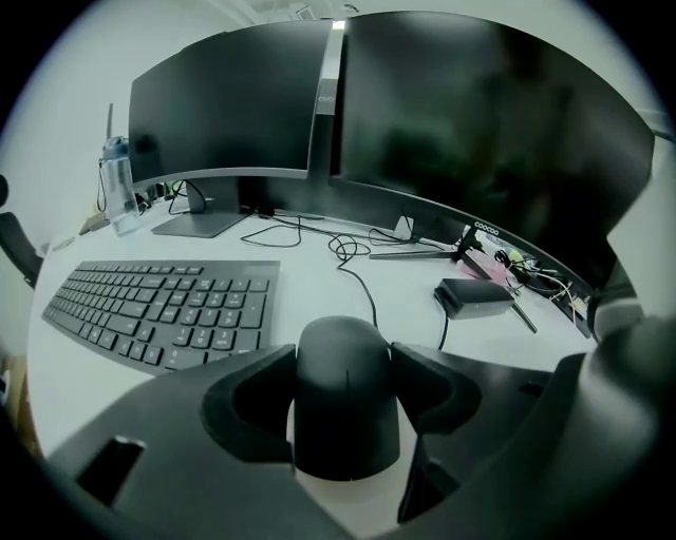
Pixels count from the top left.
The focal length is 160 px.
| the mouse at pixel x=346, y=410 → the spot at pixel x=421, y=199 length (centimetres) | 29.2 |
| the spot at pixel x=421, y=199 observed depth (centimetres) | 24.2 |
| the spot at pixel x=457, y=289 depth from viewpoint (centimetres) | 18.0 |
